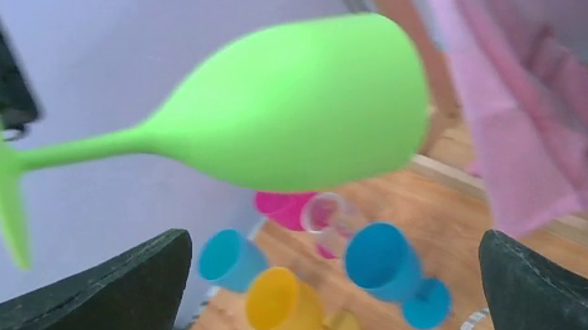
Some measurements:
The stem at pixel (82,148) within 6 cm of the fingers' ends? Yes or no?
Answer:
No
